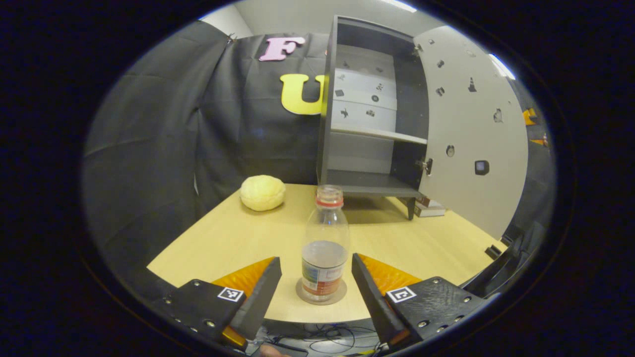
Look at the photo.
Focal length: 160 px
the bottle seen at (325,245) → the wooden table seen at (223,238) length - 37 cm.
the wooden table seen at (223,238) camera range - 38 cm.
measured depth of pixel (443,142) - 37 cm.
